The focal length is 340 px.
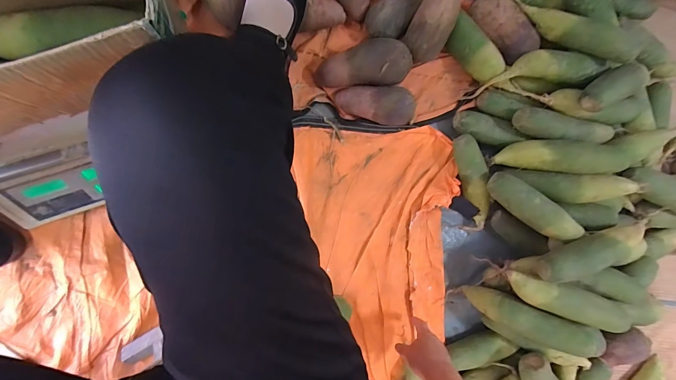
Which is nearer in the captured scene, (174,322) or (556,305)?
(174,322)

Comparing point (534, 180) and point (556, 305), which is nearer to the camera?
point (556, 305)

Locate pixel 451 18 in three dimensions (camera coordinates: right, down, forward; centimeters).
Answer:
(19.2, -29.0, 56.6)

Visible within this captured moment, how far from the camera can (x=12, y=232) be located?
1.775ft

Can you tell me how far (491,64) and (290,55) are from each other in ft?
1.179

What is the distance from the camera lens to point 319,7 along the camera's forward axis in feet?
1.861

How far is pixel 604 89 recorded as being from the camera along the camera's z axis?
56.8cm

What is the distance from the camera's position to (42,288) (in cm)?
56.5

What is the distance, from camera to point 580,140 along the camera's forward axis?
2.037 ft

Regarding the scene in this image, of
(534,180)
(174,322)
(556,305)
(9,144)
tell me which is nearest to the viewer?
(174,322)

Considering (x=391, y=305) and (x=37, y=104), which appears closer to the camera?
(x=37, y=104)

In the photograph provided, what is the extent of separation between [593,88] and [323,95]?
469 millimetres

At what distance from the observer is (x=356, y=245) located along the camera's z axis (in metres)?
0.647

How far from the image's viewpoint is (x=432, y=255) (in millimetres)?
666

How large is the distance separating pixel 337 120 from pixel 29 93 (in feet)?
1.472

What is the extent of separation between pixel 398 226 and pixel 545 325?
29.8 centimetres

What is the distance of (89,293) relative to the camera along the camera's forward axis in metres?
0.569

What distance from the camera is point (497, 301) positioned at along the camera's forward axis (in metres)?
0.611

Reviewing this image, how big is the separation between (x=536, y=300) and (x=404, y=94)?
16.52 inches

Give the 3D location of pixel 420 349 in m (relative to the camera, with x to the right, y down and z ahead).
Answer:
(0.129, 0.249, 0.523)

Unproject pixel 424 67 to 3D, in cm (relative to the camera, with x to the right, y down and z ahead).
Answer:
(17.0, -23.9, 65.6)

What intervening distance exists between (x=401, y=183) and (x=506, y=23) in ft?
1.131

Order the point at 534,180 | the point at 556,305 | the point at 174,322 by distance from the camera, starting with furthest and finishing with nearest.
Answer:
1. the point at 534,180
2. the point at 556,305
3. the point at 174,322
